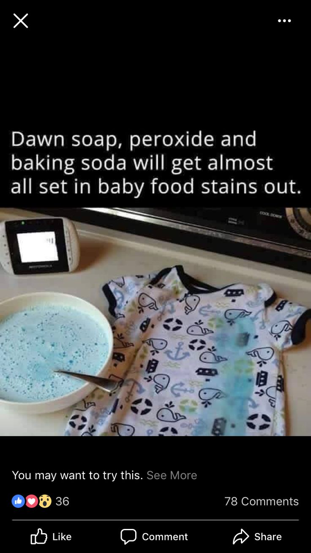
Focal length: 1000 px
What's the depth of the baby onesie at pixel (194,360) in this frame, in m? 1.261 m
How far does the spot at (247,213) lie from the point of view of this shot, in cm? 134.3 cm
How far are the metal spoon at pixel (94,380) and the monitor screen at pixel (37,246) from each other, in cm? 25.1 cm
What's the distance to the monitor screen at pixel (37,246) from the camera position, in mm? 1364 mm
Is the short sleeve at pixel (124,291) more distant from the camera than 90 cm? Yes
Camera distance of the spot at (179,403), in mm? 1212 mm
